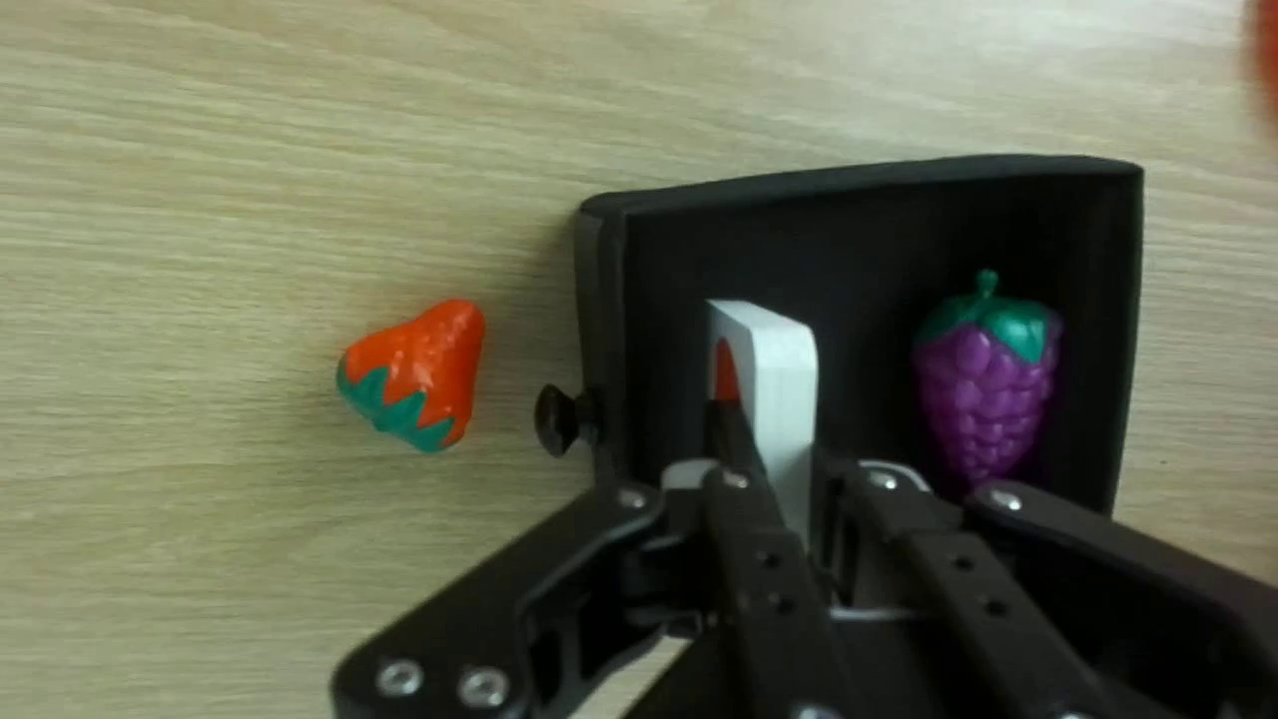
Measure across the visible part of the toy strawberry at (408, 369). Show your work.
Real size ≈ 4.1 cm
Edges: (340, 359), (475, 380)
Size in pixels = √((475 - 340)² + (380 - 359)²) = 137 px
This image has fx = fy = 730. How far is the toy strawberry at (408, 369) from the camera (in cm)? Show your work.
Distance = focal length × real size / size in pixels = 730 × 4.1 / 137 = 21.8 cm
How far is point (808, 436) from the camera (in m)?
0.156
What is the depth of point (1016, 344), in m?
0.239
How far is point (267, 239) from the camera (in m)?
0.234
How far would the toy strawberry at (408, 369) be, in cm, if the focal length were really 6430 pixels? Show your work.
Distance = focal length × real size / size in pixels = 6430 × 4.1 / 137 = 192.4 cm
